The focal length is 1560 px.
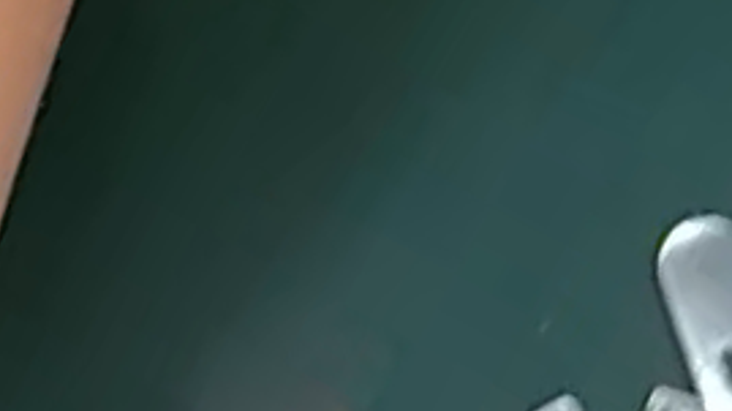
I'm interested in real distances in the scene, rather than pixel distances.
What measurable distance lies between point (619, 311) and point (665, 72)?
0.052 metres

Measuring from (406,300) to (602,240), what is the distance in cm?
4.0

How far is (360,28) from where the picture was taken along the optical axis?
1.017 ft

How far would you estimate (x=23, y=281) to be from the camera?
284mm

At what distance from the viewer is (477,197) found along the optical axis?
301 mm

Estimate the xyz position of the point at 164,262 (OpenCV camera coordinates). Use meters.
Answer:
(-0.037, 0.011, 0.289)

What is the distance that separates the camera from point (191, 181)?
0.965ft

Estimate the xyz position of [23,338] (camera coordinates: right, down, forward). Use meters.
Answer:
(-0.062, 0.024, 0.281)

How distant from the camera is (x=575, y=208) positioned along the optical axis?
11.87 inches

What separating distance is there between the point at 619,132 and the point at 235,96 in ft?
0.248

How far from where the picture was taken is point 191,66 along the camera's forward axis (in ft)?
0.990

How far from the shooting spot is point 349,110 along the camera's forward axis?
30.4cm

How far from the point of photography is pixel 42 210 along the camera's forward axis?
28.8 centimetres

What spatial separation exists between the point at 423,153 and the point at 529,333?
41mm

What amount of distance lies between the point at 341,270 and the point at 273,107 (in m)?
0.035

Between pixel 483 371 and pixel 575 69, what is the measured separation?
6.6 centimetres

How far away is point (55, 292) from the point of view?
0.933 ft

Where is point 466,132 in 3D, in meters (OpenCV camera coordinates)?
(0.020, -0.014, 0.306)
